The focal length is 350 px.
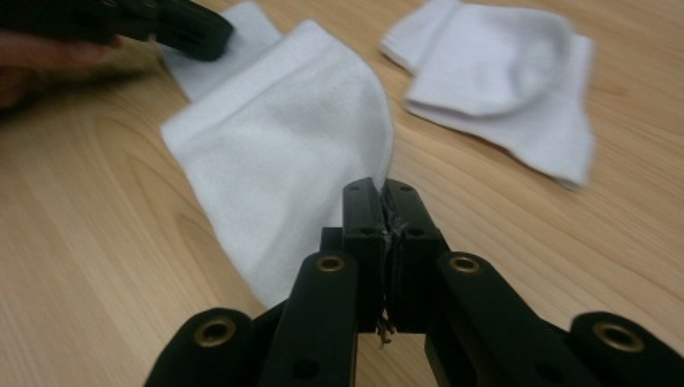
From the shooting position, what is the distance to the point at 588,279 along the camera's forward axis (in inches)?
5.92

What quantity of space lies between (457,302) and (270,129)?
11.4 centimetres

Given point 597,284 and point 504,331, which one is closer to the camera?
point 504,331

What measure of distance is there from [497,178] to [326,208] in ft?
0.325

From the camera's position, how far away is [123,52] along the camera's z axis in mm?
228

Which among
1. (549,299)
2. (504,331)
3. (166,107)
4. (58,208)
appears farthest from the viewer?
(166,107)

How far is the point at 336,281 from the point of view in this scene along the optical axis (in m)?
0.067

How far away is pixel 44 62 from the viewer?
16.9cm

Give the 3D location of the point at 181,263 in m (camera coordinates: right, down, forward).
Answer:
(-0.073, 0.032, 0.159)

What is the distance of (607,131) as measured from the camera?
7.37 inches

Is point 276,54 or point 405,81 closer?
point 276,54

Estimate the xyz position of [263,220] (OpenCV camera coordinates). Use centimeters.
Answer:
(-2.9, 1.0, 13.1)

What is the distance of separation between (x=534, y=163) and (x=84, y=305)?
21.6 cm

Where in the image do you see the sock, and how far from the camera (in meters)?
[283, 152], 0.144 meters

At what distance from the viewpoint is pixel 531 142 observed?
0.568ft

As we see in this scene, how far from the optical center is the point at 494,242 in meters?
0.159

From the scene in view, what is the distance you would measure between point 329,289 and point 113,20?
0.571 ft

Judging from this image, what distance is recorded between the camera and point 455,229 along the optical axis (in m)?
0.163
